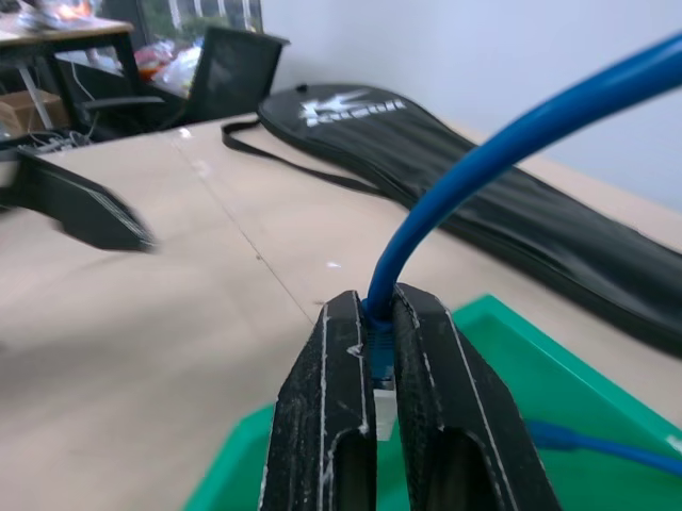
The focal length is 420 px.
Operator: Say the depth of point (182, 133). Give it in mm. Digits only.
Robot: 617
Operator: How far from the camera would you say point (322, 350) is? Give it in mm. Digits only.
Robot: 70
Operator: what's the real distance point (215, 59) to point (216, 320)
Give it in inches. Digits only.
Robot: 44.1
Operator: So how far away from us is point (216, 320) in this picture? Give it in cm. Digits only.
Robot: 30.8
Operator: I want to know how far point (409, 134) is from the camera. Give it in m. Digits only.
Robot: 0.528
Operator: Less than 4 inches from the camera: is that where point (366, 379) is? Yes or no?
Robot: yes
